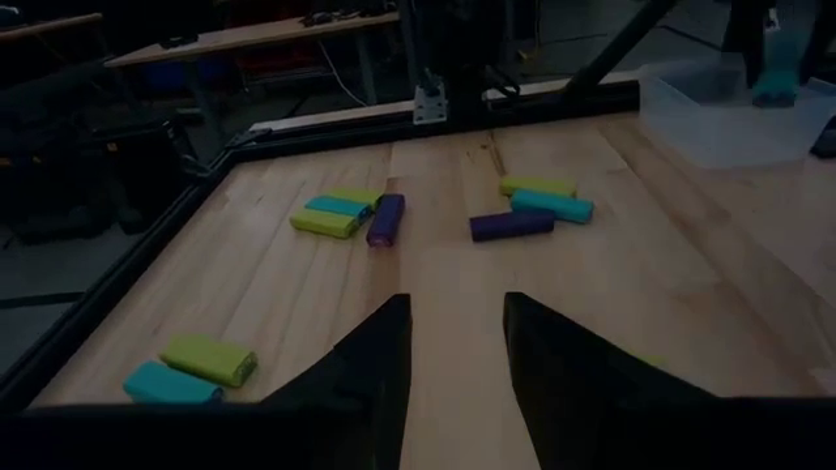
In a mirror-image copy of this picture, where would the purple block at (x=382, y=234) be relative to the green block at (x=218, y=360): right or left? left
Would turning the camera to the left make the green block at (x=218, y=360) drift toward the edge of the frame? no
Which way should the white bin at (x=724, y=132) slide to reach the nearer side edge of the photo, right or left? right
